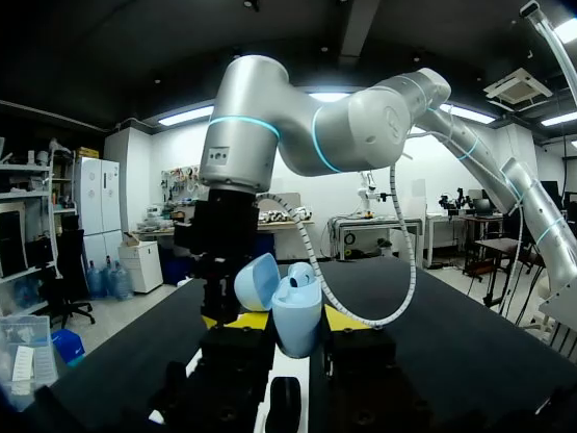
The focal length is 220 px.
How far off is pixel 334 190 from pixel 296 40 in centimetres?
229.6

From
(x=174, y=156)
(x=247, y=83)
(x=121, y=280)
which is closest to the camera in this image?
(x=247, y=83)

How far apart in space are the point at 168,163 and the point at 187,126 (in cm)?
72.4

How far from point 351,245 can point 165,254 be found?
2.778 m

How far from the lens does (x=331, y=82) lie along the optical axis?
105.23 inches

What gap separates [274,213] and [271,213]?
0.046 meters

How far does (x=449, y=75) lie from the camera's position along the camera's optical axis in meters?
2.318

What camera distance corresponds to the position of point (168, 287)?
8.137 feet

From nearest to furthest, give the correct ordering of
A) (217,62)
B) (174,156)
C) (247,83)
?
(247,83)
(217,62)
(174,156)

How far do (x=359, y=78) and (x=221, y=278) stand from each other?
331.2cm

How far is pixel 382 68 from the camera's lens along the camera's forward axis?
2516mm

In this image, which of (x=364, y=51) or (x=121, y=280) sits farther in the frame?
(x=364, y=51)

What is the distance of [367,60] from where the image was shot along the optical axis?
8.231 ft

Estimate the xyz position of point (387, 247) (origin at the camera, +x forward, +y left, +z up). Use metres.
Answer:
(2.889, -1.405, -0.432)

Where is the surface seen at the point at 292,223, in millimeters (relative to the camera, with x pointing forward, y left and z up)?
(2727, -51, -84)

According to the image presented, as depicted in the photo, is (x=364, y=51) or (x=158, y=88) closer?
(x=364, y=51)

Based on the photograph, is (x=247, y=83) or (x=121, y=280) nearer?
(x=247, y=83)

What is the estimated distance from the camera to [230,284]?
250 millimetres

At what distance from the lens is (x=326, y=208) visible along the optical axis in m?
3.103

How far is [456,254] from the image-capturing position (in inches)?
113.48

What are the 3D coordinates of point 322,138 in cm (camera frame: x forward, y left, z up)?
(25.3, -4.1, 9.4)

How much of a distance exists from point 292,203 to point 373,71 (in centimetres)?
236.2

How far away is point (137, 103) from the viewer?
110.42 inches
